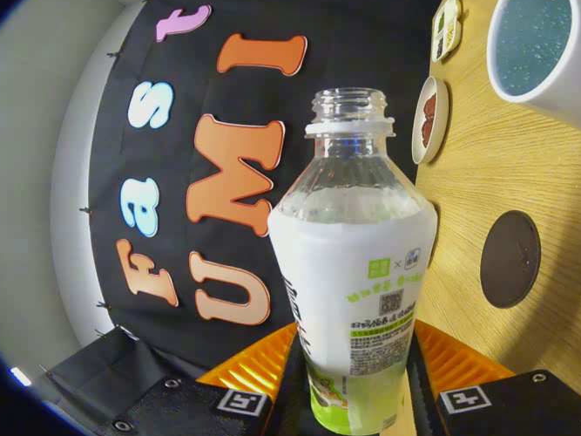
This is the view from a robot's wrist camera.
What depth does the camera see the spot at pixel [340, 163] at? 8.7 cm
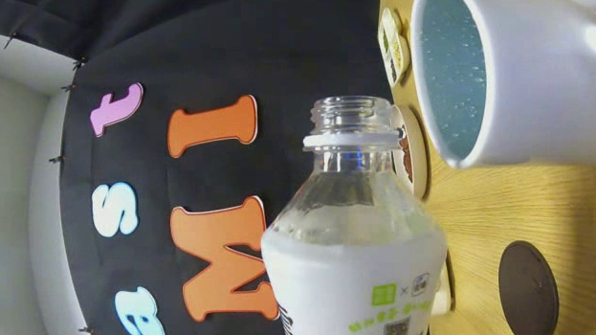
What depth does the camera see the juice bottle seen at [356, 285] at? 7.1 cm
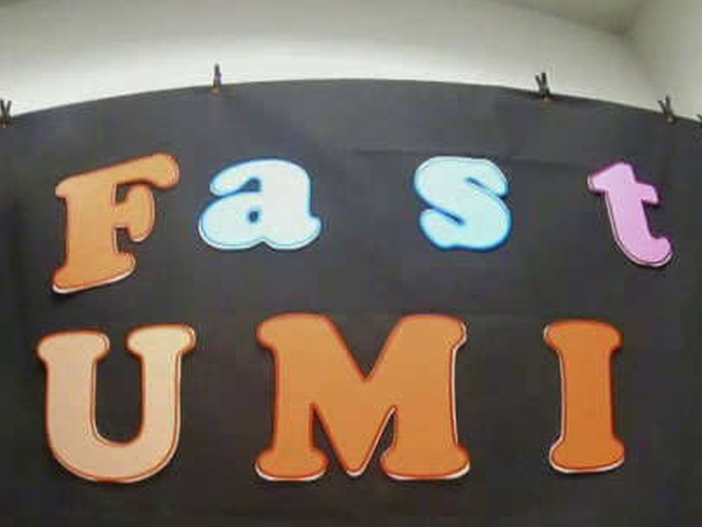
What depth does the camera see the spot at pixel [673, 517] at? 83.1 cm
